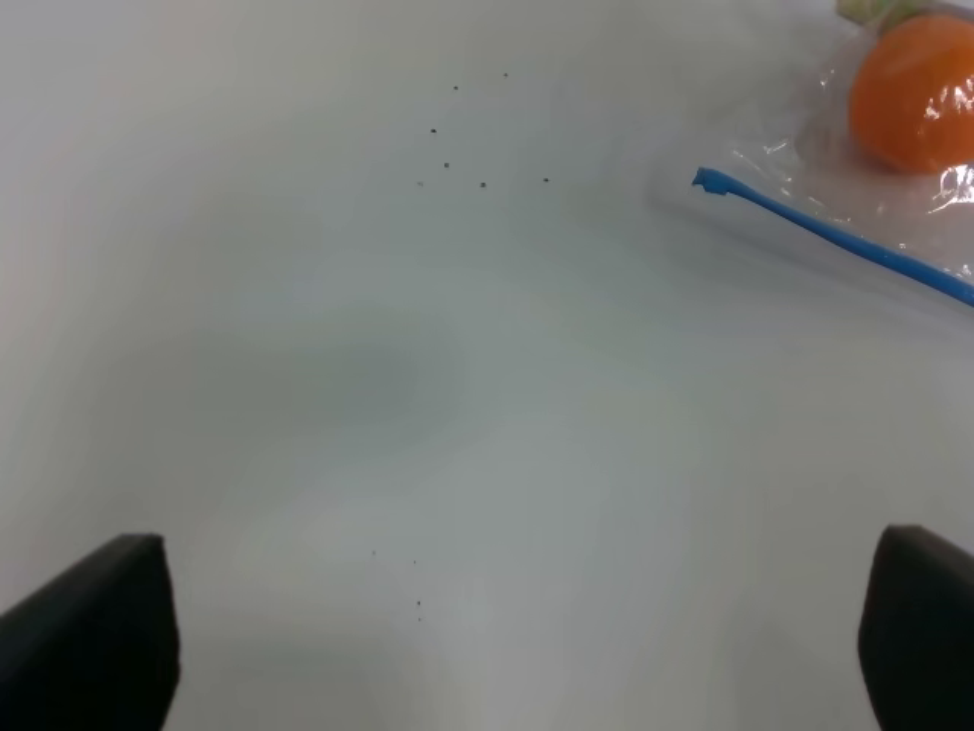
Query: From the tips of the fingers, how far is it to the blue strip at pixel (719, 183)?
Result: 0.362 m
